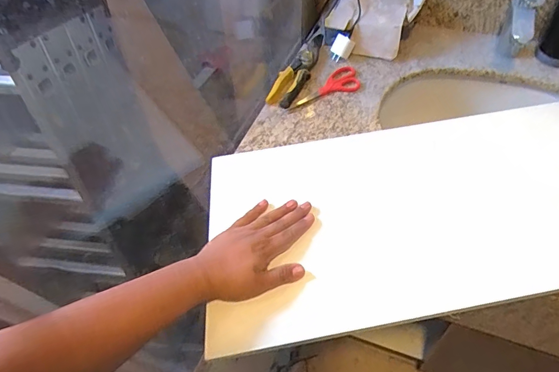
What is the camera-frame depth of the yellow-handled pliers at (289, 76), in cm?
79.7
